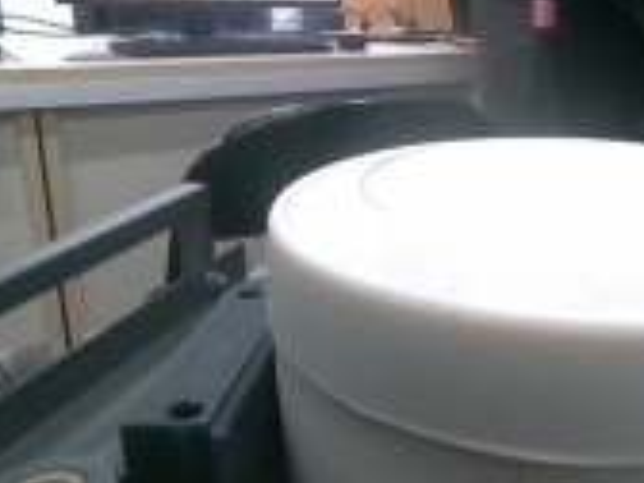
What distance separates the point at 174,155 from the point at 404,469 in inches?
65.06

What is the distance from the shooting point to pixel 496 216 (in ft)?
0.250

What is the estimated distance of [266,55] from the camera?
1726mm

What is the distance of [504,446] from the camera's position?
5.9cm

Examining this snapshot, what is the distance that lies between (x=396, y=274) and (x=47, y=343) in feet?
5.550

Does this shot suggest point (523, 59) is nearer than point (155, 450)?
No

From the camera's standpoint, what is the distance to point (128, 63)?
160.7 centimetres

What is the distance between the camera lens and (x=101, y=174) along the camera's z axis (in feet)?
5.351

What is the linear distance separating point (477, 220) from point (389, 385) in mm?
20

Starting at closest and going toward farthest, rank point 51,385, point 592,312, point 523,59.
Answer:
1. point 592,312
2. point 51,385
3. point 523,59

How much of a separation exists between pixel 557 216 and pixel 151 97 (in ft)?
5.232

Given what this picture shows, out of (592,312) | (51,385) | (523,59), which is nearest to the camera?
(592,312)

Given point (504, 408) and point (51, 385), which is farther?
point (51, 385)

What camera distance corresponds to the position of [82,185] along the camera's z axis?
1623 mm

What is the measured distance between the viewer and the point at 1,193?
61.36 inches

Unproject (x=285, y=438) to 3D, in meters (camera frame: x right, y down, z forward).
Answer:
(-0.003, 0.019, 0.081)

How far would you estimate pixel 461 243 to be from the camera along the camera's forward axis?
70 millimetres

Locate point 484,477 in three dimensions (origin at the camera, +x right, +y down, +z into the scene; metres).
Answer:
(0.012, 0.017, 0.060)

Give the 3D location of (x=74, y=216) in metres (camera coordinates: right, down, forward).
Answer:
(-0.441, -0.043, 1.632)

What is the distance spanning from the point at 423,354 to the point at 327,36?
77.40 inches

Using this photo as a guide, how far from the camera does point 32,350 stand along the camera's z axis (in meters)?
1.658

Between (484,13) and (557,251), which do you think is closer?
(557,251)
